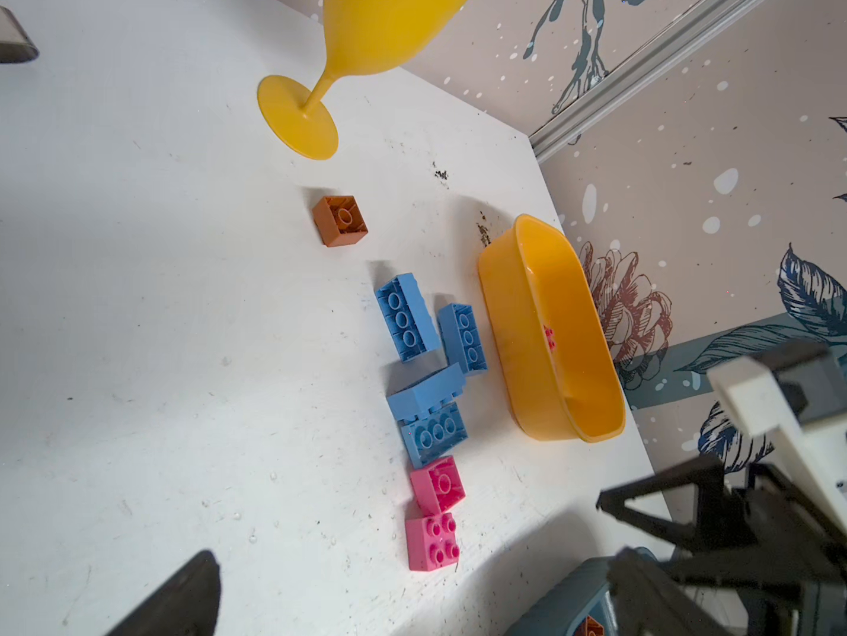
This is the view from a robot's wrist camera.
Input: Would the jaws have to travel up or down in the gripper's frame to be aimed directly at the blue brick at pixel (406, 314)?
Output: down
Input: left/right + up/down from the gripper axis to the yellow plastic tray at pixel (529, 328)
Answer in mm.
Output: right 121, down 86
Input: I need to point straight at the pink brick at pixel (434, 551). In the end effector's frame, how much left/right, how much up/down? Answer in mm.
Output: right 16, down 158
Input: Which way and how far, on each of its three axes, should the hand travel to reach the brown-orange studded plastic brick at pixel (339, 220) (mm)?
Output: left 55, up 25, forward 259
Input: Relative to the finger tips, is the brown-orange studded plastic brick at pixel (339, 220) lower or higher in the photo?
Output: higher
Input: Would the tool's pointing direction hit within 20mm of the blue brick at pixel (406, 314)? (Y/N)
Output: N
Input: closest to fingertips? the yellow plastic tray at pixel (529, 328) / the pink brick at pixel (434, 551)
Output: pink brick
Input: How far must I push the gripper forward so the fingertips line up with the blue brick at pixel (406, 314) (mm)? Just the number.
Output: 242
